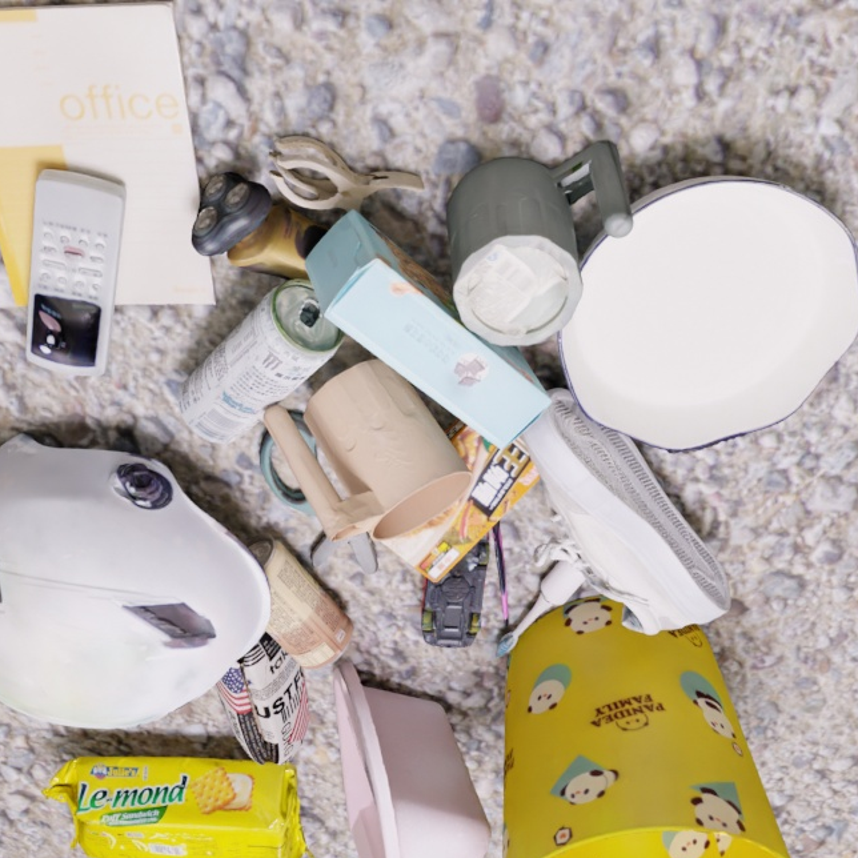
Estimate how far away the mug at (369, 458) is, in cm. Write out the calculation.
Edge pixels: (332, 377), (417, 530)
True size across the view ≈ 12.1 cm
Size in pixels = √((417 - 332)² + (530 - 377)²) = 175 px
Focal length ≈ 1220 px
Distance from the camera = focal length × true size / size in pixels = 1220 × 12.1 / 175 = 84.4 cm
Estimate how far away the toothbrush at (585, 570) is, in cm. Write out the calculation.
Edge pixels: (549, 485), (658, 631)
True size across the view ≈ 14.9 cm
Size in pixels = √((658 - 549)² + (631 - 485)²) = 182 px
Distance from the camera = focal length × true size / size in pixels = 1220 × 14.9 / 182 = 99.9 cm
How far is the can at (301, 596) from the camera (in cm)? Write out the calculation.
Edge pixels: (249, 548), (343, 653)
True size across the view ≈ 11.6 cm
Size in pixels = √((343 - 249)² + (653 - 548)²) = 141 px
Distance from the camera = focal length × true size / size in pixels = 1220 × 11.6 / 141 = 100.4 cm
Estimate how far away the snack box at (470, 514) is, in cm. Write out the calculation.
Edge pixels: (516, 443), (412, 567)
True size across the view ≈ 12.2 cm
Size in pixels = √((516 - 412)² + (567 - 443)²) = 162 px
Distance from the camera = focal length × true size / size in pixels = 1220 × 12.2 / 162 = 91.9 cm
